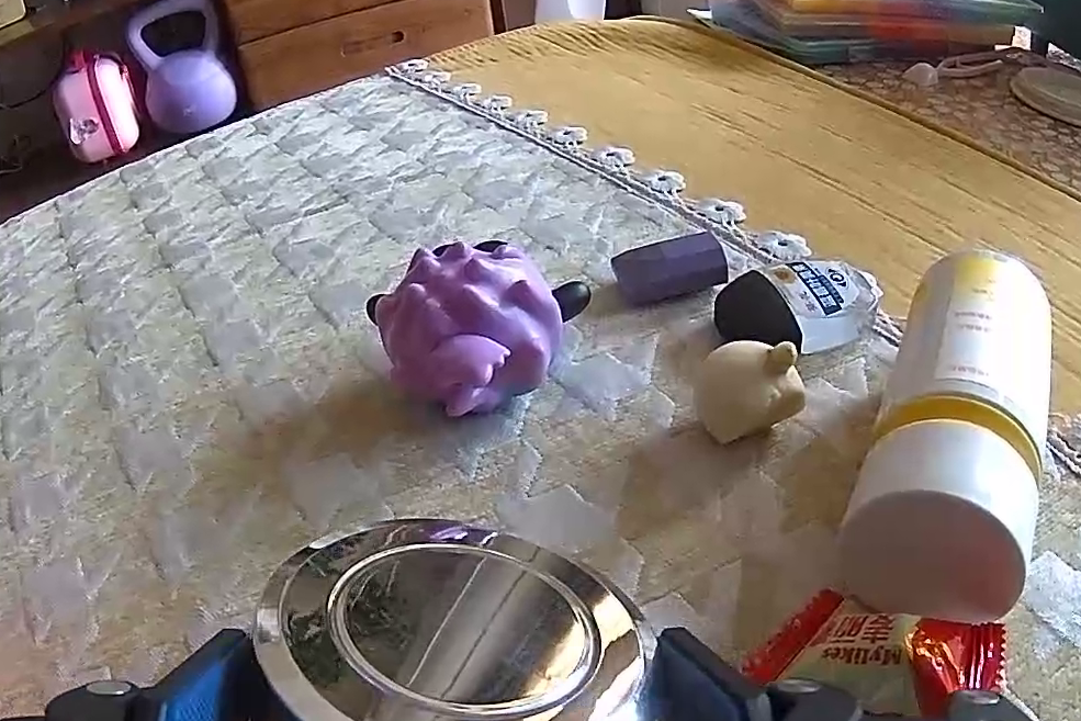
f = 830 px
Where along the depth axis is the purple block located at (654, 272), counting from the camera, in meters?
0.262m.

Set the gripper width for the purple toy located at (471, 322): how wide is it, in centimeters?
4.6cm.

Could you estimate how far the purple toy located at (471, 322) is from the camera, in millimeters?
214mm.

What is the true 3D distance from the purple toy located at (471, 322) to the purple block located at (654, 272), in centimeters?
8.2cm.

